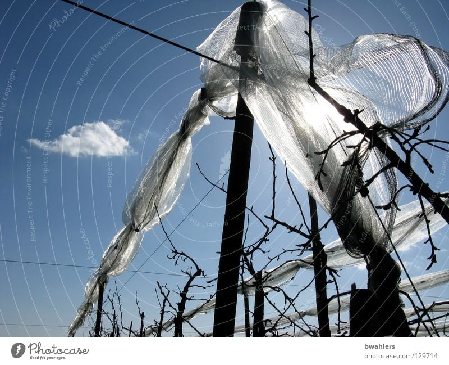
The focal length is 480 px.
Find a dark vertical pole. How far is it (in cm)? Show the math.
Position in the image: (319, 270)
Edges: (311, 195), (325, 336)
Apparent span = sqrt((325 - 311)**2 + (336 - 195)**2) = 142 px
Physical span ~ 130.0 cm
Distance from the camera = focal length * physical span / apparent span = 480 * 130.0 / 142 = 439.4 cm
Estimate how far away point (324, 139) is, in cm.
417.5
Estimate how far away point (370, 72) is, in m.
4.359
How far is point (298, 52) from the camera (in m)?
4.463
